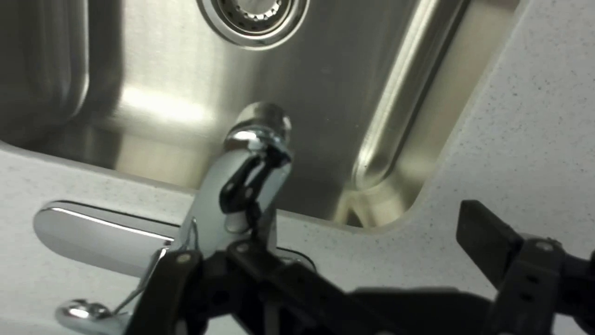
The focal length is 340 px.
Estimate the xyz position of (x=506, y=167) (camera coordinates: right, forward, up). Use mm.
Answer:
(171, 281, 1)

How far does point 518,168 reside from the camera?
0.281m

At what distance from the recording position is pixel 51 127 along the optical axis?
35.9 cm

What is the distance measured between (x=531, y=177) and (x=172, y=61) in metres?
0.381

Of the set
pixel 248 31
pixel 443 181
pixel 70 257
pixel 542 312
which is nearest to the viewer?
pixel 542 312

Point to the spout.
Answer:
(209, 204)

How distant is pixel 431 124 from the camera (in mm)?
343

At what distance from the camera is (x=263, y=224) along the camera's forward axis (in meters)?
0.133

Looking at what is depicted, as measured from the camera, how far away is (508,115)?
260mm

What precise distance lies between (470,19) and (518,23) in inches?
3.34

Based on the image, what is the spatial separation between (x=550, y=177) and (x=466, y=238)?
0.192 meters

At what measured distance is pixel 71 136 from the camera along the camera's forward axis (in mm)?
372

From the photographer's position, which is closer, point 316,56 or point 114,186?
point 114,186

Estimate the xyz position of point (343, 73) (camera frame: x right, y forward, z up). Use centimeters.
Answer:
(5.2, 39.8, 11.1)

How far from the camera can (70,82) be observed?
37.5 centimetres

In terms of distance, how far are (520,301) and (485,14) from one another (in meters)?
0.270

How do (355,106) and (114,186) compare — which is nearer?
(114,186)

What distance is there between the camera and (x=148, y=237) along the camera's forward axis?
30.0cm
